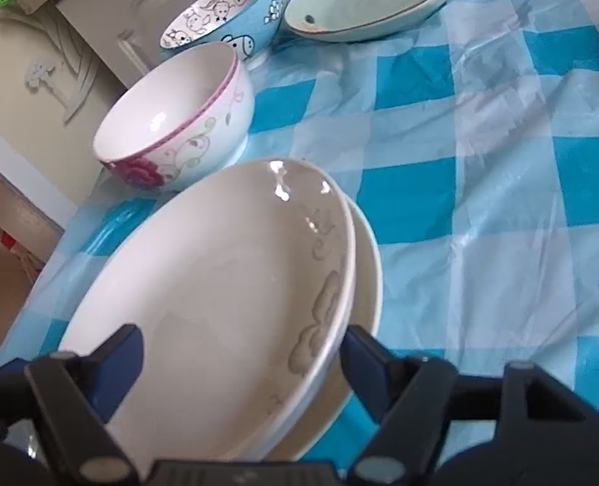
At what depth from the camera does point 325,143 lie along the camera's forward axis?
0.915ft

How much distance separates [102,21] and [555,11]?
61.9 centimetres

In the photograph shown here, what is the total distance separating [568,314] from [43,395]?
0.171 meters

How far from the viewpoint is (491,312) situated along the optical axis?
0.566ft

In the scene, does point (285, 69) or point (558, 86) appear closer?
point (558, 86)

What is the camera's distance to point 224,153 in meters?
0.287

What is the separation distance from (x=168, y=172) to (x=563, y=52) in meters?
0.254

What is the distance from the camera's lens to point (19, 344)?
0.295 meters

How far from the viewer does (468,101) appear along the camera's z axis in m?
0.244

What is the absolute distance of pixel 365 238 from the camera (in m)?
0.158

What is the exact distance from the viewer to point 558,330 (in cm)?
15.4

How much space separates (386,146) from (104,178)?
0.249 metres

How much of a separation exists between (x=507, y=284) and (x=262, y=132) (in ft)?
0.662

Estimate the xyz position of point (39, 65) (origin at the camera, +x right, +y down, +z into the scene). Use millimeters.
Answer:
(-426, -295, 643)

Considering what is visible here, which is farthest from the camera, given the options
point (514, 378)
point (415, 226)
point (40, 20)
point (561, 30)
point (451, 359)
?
point (40, 20)

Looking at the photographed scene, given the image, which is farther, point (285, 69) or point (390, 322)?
point (285, 69)

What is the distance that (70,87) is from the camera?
0.711m

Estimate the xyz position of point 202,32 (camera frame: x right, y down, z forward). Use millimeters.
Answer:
(-89, -200, 404)

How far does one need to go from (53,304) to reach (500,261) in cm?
29.1

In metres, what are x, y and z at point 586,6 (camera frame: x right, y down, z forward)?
(0.200, -0.155, 0.242)

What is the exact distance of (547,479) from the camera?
0.053 m

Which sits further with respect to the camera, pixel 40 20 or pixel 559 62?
pixel 40 20

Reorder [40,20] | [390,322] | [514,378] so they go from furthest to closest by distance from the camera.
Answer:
[40,20] → [390,322] → [514,378]
